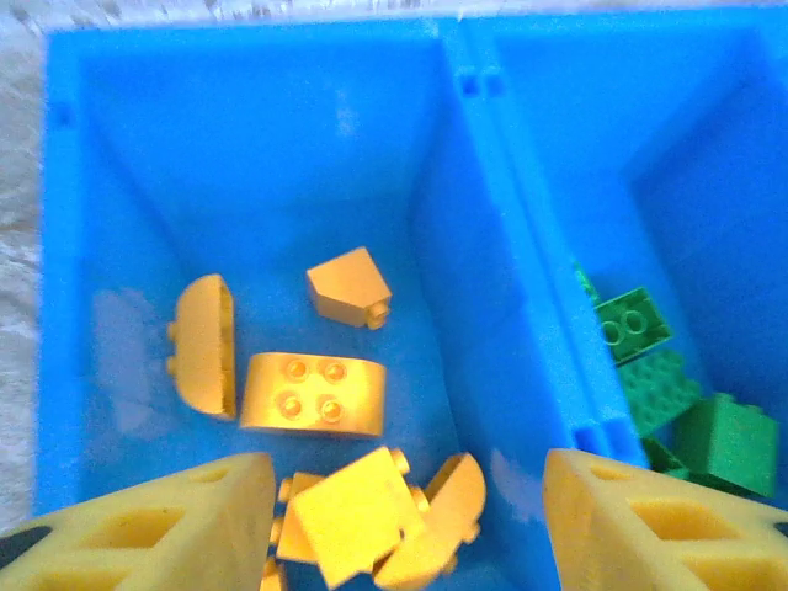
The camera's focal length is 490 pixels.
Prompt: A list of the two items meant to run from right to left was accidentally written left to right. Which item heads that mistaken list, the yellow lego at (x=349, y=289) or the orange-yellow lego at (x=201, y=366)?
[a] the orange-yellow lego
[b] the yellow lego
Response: a

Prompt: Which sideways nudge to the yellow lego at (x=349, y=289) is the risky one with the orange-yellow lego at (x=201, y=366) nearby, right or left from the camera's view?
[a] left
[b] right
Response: a

